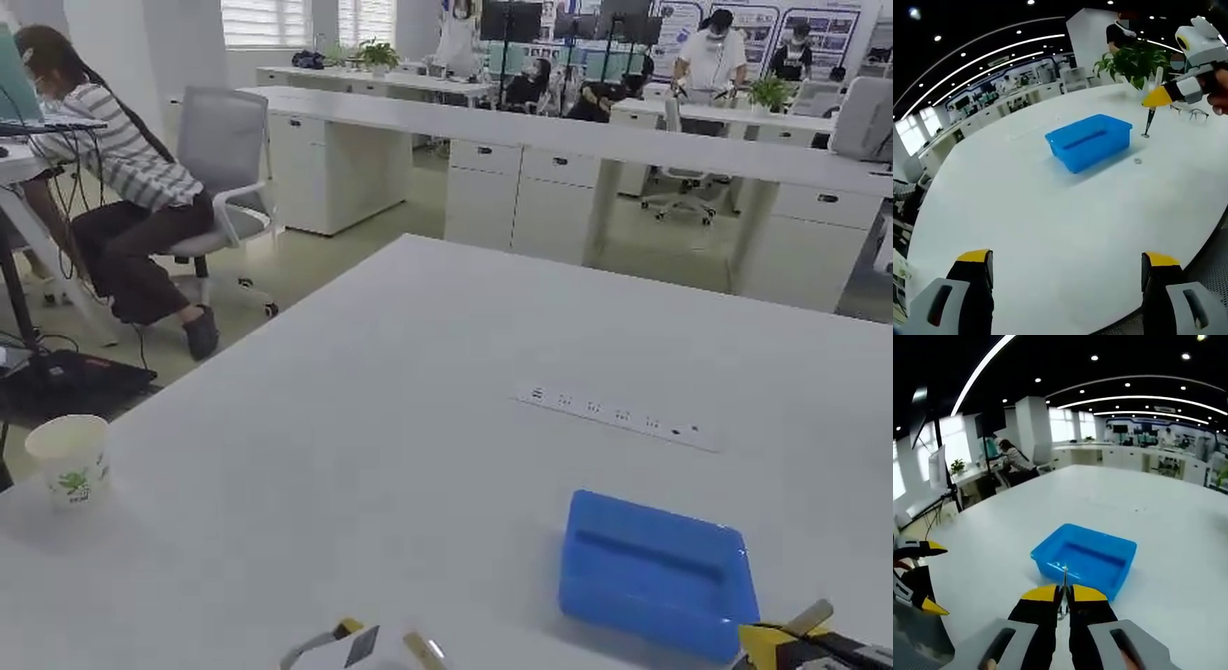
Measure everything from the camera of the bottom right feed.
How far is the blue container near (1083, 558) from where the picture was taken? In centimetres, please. About 28.9 centimetres.
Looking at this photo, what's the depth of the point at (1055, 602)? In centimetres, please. About 7.2 centimetres.
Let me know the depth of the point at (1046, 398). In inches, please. About 156.1 inches.
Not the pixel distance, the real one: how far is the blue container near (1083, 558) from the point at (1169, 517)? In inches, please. About 12.6 inches.
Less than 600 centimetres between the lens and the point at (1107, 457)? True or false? True.
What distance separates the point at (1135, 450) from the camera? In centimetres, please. About 220.4 centimetres.
